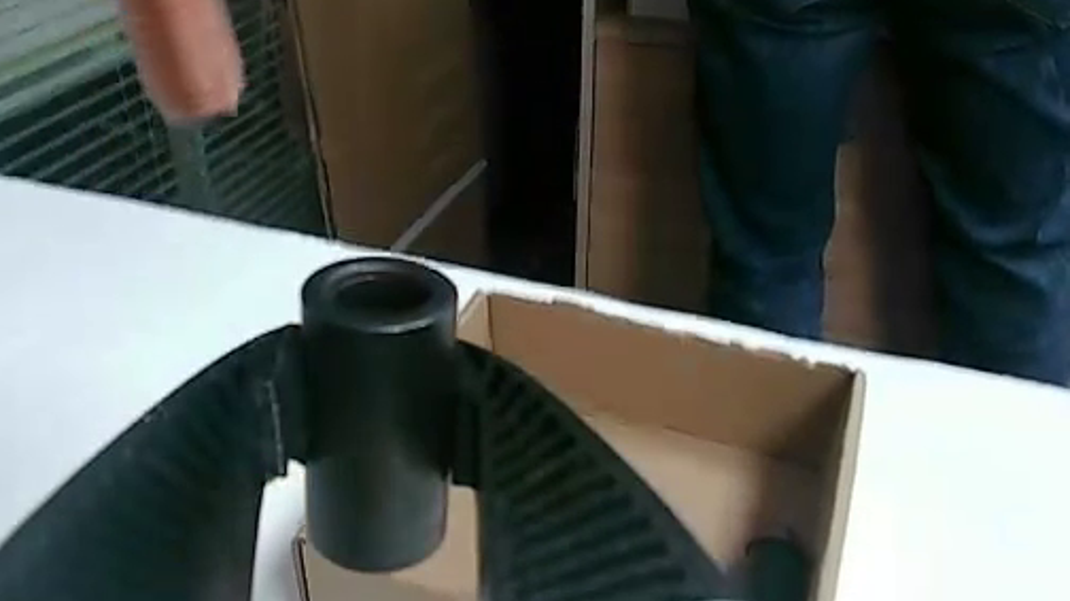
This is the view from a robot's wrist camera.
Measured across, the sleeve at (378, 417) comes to 0.020 m.
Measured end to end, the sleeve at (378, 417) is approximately 0.046 m.
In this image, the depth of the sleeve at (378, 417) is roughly 0.127 m.
